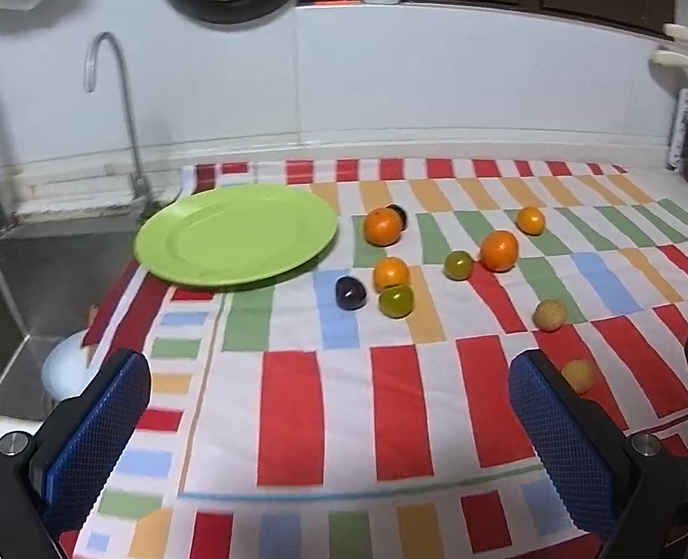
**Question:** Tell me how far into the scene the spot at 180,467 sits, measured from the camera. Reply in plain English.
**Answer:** The estimated depth of the spot at 180,467 from the camera is 246 mm.

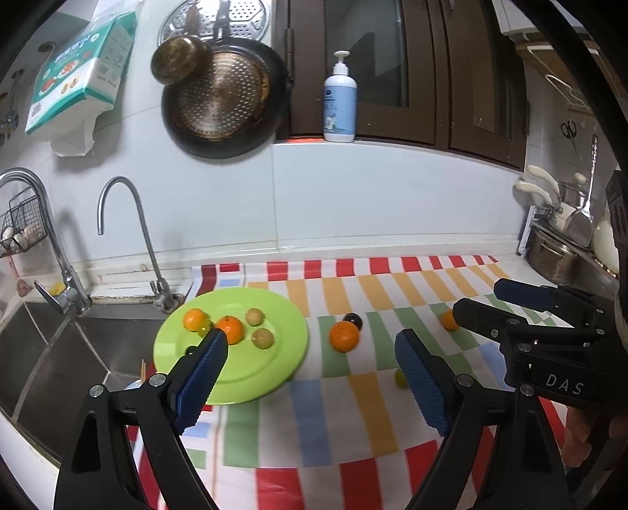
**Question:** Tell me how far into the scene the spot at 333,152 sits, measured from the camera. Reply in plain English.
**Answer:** The estimated depth of the spot at 333,152 from the camera is 399 mm.

